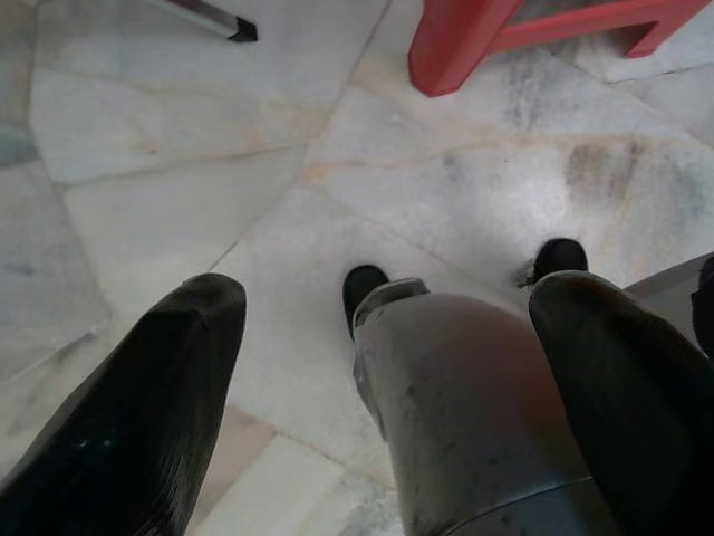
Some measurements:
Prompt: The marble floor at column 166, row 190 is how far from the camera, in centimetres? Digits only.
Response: 59.6

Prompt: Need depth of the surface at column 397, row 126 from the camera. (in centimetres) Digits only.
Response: 59.9

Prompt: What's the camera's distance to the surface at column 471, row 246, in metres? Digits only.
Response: 0.611

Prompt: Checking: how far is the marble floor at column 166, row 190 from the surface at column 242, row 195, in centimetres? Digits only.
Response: 10.1

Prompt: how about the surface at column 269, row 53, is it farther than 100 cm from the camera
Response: no

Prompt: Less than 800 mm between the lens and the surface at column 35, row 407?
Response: yes

